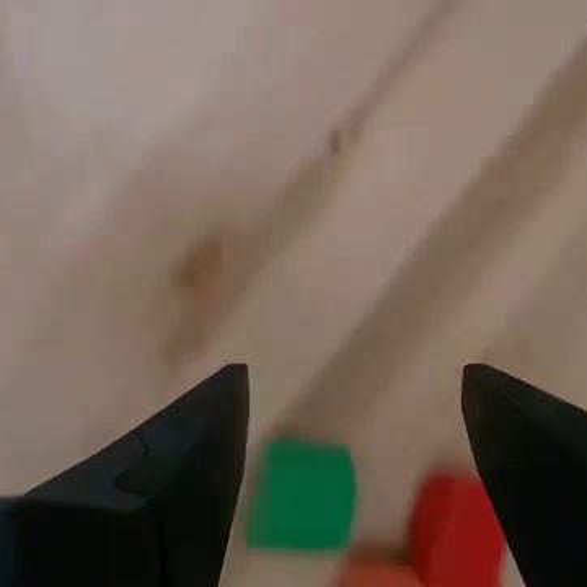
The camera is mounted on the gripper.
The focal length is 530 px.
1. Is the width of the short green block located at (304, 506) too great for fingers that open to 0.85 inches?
Yes.
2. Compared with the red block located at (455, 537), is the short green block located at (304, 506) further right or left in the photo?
Left.
